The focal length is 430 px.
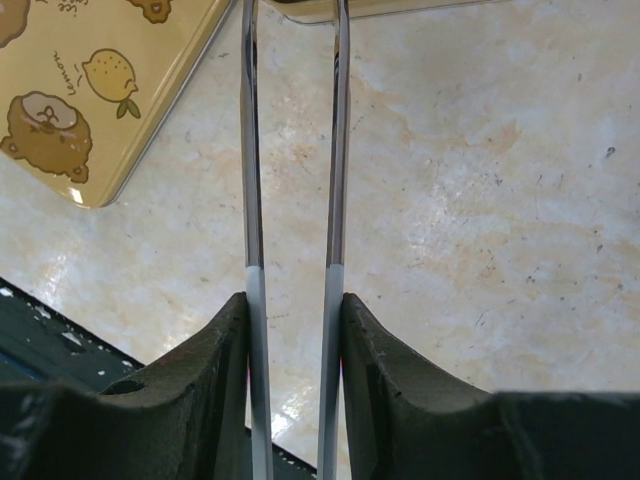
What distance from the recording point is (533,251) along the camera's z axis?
0.262 meters

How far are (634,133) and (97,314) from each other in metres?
0.367

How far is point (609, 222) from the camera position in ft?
0.822

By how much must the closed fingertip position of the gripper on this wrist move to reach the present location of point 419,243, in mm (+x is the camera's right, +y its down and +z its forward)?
(69, -19, 121)

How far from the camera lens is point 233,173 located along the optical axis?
0.270 m

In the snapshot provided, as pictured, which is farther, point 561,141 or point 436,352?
point 436,352

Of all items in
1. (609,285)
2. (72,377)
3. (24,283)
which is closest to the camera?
(609,285)

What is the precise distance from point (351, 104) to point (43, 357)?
312 mm

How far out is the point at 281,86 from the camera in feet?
0.814

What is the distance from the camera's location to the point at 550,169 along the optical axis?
245 mm

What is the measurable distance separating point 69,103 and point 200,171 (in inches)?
3.39

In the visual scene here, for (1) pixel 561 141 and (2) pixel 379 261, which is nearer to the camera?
(1) pixel 561 141

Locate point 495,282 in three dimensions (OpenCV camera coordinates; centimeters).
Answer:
(11.0, 2.7, 27.2)

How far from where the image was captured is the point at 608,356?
279 millimetres

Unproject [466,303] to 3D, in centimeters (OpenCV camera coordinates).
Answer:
(9.4, 4.1, 28.0)

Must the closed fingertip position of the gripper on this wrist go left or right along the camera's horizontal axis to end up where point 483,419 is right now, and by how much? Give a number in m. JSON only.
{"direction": "right", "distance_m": 0.023}

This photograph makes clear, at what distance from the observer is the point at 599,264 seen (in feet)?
0.852

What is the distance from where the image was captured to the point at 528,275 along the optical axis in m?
0.268

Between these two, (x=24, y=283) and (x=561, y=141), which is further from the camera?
(x=24, y=283)

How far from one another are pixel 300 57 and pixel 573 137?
0.156 metres

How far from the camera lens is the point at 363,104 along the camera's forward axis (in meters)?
0.246

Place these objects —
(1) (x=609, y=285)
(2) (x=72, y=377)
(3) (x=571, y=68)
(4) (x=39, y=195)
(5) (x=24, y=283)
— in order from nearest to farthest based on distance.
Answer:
(3) (x=571, y=68)
(1) (x=609, y=285)
(4) (x=39, y=195)
(5) (x=24, y=283)
(2) (x=72, y=377)

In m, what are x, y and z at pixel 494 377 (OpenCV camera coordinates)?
(0.119, 0.094, 0.296)

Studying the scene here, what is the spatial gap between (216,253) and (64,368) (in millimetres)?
175

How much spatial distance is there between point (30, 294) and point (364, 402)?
12.80 inches

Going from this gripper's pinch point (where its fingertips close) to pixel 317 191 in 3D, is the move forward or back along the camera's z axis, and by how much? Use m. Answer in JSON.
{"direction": "forward", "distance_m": 0.118}

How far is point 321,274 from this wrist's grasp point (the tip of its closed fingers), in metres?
0.137
